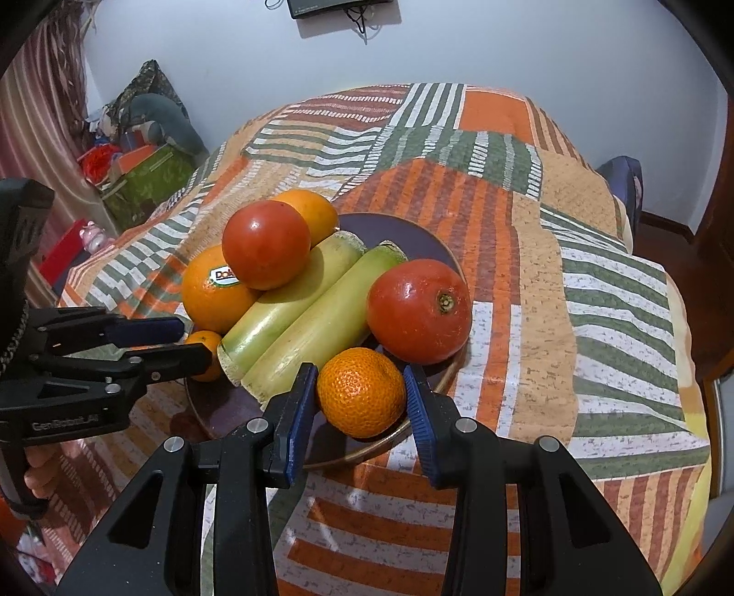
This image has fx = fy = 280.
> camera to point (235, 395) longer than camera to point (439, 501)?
yes
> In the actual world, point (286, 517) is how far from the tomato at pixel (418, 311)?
11.4 cm
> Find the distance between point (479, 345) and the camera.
14.2 cm
